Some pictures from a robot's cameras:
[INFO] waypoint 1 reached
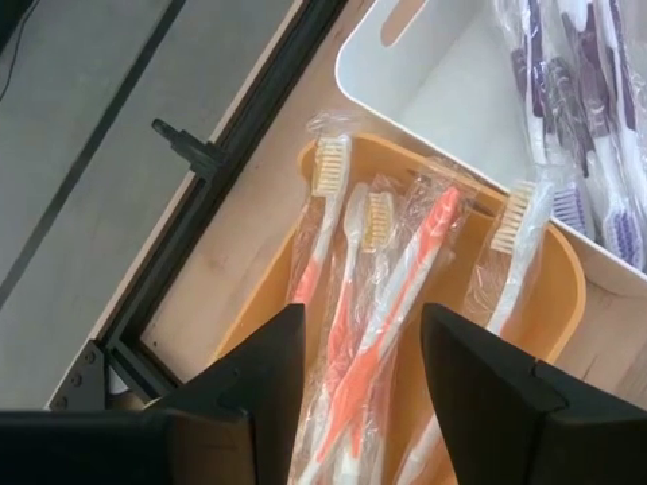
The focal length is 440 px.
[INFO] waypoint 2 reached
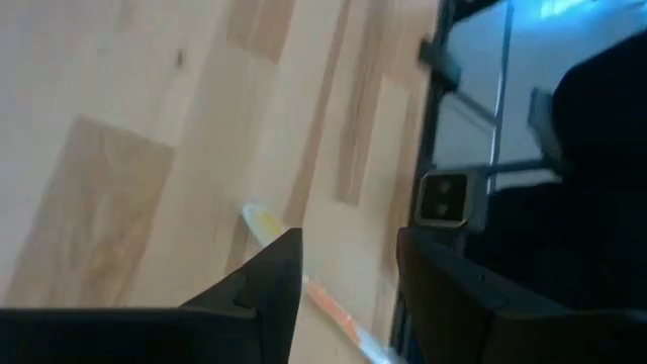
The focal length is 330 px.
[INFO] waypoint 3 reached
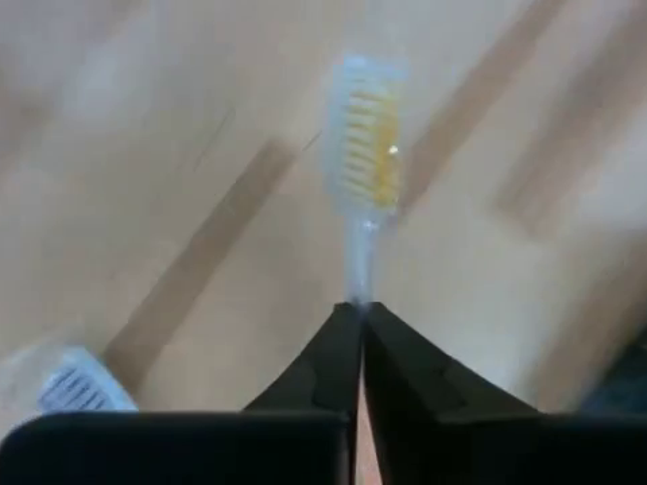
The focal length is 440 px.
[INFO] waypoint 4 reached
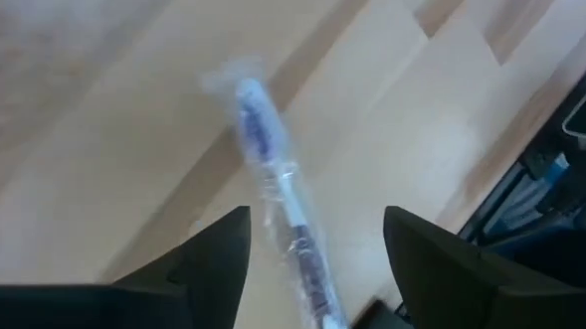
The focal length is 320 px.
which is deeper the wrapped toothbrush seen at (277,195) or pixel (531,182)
pixel (531,182)

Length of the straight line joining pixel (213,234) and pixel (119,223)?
63 mm

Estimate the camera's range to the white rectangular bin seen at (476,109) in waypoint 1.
265 mm

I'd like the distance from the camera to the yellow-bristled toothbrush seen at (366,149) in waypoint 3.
108 mm

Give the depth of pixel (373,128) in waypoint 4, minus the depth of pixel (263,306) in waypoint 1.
-91 mm

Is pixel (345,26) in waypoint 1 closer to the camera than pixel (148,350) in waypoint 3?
no

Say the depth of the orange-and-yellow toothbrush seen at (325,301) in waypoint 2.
225 mm

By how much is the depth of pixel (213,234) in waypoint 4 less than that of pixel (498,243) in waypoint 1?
88 mm

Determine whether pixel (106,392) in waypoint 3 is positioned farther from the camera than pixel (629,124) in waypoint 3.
no

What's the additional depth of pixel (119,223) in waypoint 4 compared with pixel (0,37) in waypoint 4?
25 mm

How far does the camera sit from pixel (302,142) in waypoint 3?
116 mm

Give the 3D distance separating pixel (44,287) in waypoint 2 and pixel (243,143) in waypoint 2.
117 mm

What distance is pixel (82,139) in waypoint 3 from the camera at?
104 mm

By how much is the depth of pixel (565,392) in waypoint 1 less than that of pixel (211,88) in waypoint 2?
129 mm

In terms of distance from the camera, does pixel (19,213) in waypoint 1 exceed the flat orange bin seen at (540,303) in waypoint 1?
yes

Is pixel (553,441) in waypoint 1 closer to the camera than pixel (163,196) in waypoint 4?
yes

